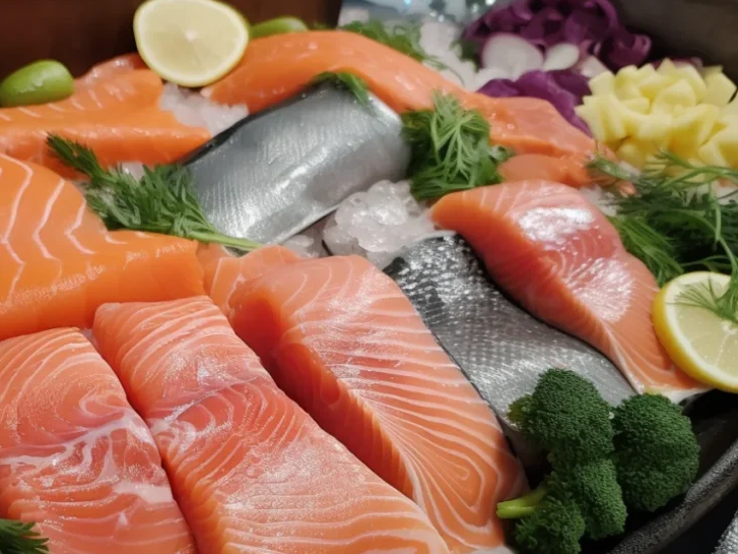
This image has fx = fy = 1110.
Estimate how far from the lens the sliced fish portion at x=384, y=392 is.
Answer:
approx. 41.5 centimeters
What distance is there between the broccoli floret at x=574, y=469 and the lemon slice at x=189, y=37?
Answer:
approx. 34.8 centimeters
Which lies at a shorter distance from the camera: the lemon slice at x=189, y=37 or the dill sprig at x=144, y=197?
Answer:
the dill sprig
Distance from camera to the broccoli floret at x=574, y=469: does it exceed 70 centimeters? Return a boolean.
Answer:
false
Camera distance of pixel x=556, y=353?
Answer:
approx. 45.0 centimeters
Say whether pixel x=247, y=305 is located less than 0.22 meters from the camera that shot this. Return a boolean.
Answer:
false
